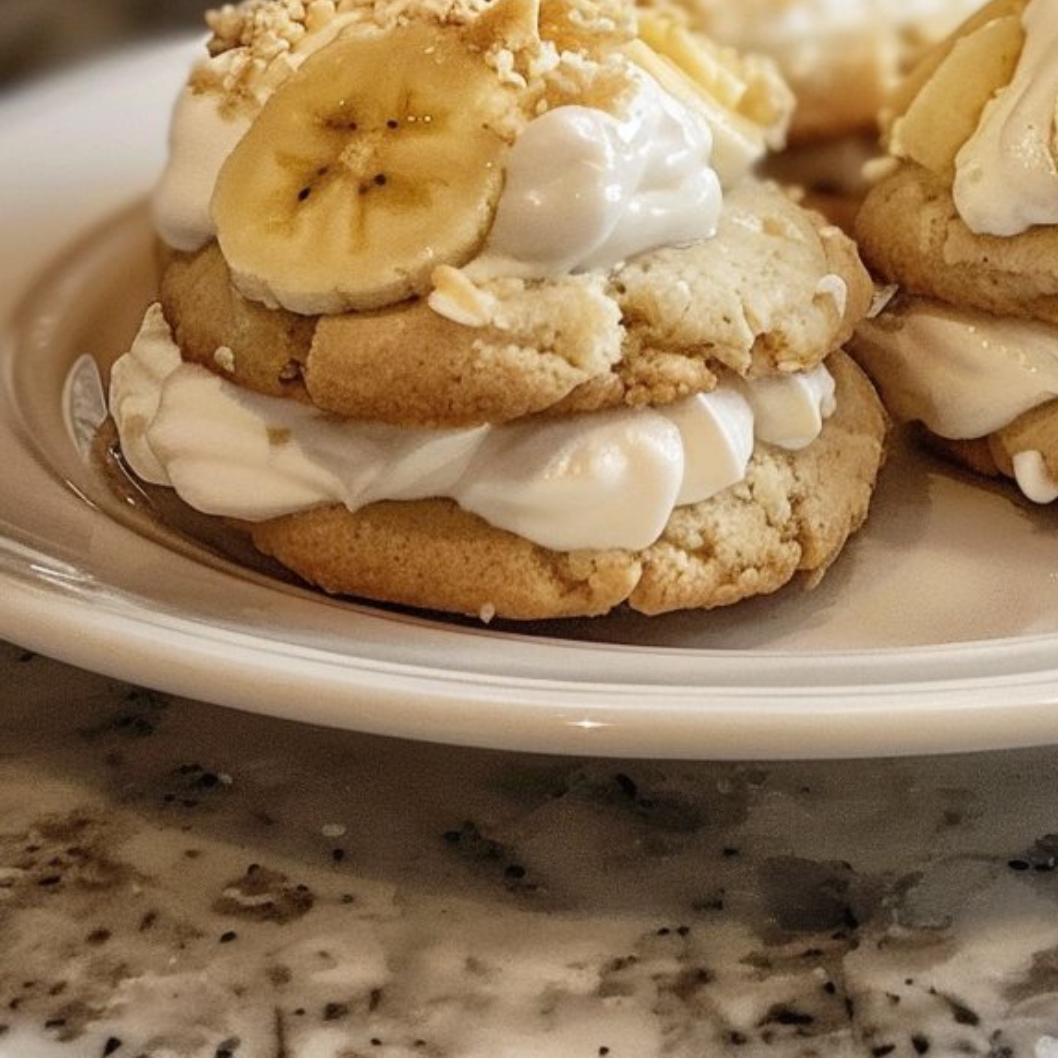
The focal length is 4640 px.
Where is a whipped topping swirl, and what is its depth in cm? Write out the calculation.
Position in the image: (451, 464)
Opposite edges: (119, 431), (802, 445)
Apparent span = sqrt((802 - 119)^2 + (445 - 431)^2) = 683 px
Physical span ≈ 6.6 cm
Distance from the camera = focal length * physical span / apparent span = 4640 * 6.6 / 683 = 44.8 cm
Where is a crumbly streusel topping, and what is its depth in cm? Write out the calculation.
Position in the image: (503, 15)
Opposite edges: (211, 15), (778, 76)
Apparent span = sqrt((778 - 211)^2 + (76 - 15)^2) = 570 px
Physical span ≈ 5.7 cm
Distance from the camera = focal length * physical span / apparent span = 4640 * 5.7 / 570 = 46.4 cm
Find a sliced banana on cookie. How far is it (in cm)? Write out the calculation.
Position in the image: (366, 172)
Opposite edges: (240, 287), (486, 60)
Apparent span = sqrt((486 - 240)^2 + (287 - 60)^2) = 335 px
Physical span ≈ 3.2 cm
Distance from the camera = focal length * physical span / apparent span = 4640 * 3.2 / 335 = 44.3 cm
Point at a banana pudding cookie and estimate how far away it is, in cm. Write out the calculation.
Position in the image: (497, 296)
Opposite edges: (185, 91), (855, 523)
Apparent span = sqrt((855 - 185)^2 + (523 - 91)^2) = 797 px
Physical span ≈ 7.6 cm
Distance from the camera = focal length * physical span / apparent span = 4640 * 7.6 / 797 = 44.2 cm
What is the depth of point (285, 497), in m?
0.445
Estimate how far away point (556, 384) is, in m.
0.433
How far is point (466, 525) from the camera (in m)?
0.441
